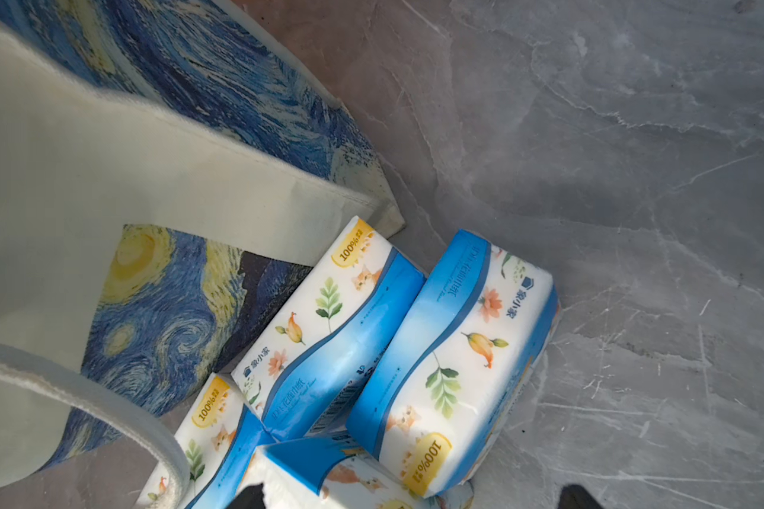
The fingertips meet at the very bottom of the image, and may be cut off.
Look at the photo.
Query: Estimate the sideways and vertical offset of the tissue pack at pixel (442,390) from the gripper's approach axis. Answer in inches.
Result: 0.6 inches right, 2.3 inches down
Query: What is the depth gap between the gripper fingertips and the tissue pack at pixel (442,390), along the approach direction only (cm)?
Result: 10.7 centimeters
